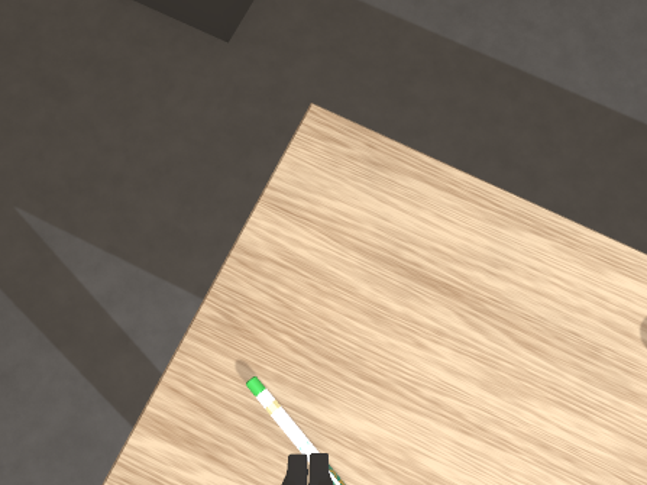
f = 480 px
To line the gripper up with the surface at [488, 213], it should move 12.0 cm right and 6.8 cm up.
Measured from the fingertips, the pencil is 10.9 cm away.
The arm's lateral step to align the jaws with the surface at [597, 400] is 18.2 cm right.
